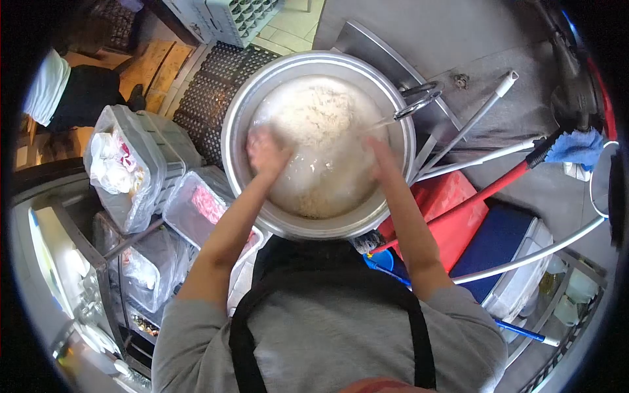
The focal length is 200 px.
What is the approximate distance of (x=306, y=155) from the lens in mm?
505

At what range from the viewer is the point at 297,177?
1.716 feet

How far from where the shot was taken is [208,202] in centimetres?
103.7

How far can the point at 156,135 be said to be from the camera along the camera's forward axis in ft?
2.267

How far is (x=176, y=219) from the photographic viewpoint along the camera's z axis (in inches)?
35.69

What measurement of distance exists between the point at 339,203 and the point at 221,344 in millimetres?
463

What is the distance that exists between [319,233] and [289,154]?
191 mm

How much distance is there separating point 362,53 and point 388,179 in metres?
0.417

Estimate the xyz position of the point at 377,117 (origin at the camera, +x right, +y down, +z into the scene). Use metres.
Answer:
(0.157, -0.223, 0.485)

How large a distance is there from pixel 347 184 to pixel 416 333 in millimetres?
434

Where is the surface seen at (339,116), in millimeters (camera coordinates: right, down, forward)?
(50, -200, 442)

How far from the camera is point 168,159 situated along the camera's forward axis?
680mm

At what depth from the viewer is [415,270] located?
0.313 metres

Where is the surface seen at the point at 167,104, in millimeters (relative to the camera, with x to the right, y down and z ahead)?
(-1021, -657, 960)

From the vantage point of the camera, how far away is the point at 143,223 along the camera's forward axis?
1.950 feet

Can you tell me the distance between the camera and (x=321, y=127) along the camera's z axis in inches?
18.00
